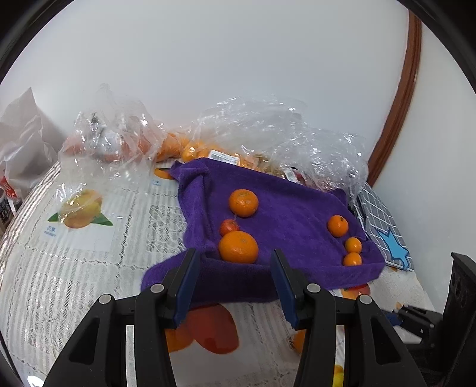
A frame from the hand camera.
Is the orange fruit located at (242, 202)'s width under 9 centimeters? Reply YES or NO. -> YES
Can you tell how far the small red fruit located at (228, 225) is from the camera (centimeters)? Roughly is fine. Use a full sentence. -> Relative to the camera, the small red fruit located at (228, 225) sits at a depth of 21 centimeters.
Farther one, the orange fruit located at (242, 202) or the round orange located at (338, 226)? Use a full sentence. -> Of the orange fruit located at (242, 202) and the round orange located at (338, 226), the one sitting further away is the round orange.
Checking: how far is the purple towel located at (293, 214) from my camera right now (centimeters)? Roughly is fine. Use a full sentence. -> The distance between the lens and the purple towel located at (293, 214) is 32 centimeters.
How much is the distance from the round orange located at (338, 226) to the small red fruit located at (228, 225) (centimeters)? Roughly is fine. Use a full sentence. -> In the real scene, the round orange located at (338, 226) and the small red fruit located at (228, 225) are separated by 21 centimeters, point to point.
